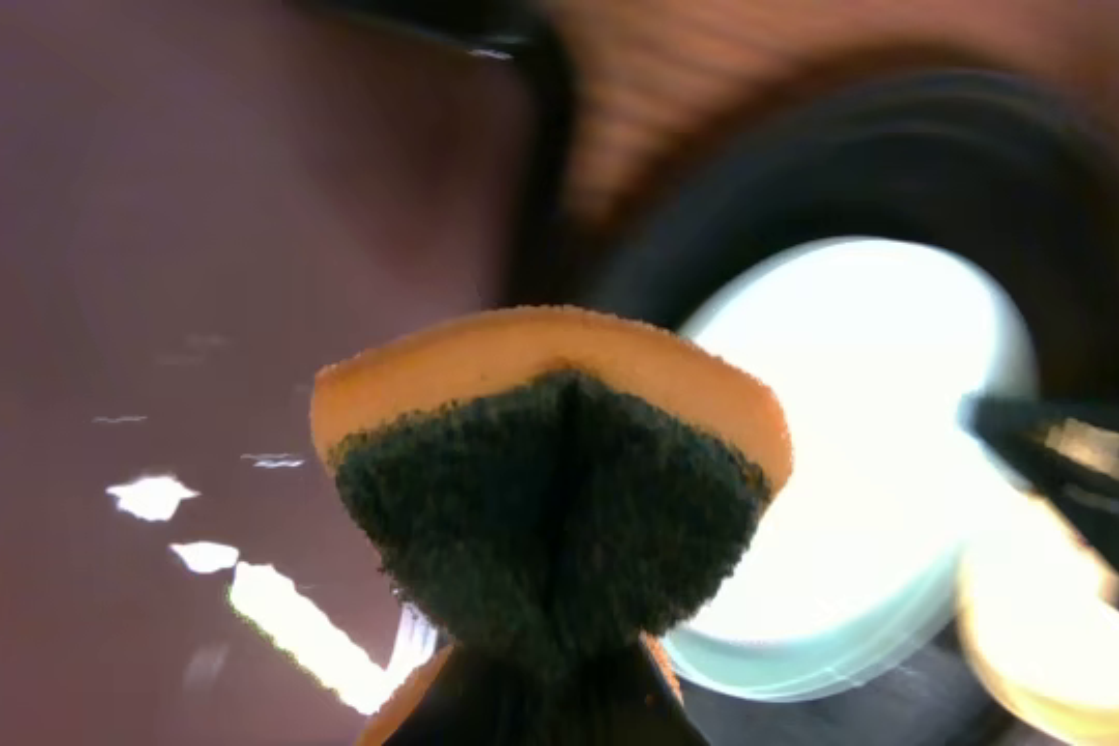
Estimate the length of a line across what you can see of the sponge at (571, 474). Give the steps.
True size: about 4.1 cm
Endpoints: (488, 313), (655, 635)
Size in the image = sqrt((655 - 488)^2 + (635 - 313)^2) = 363 px
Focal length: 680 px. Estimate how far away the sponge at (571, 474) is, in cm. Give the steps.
Depth = focal length * true size / size in the image = 680 * 4.1 / 363 = 7.7 cm
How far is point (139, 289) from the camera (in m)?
0.181
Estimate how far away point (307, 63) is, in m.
0.180
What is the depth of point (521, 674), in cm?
7.0
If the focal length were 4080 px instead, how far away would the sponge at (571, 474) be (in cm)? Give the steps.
Depth = focal length * true size / size in the image = 4080 * 4.1 / 363 = 46.1 cm
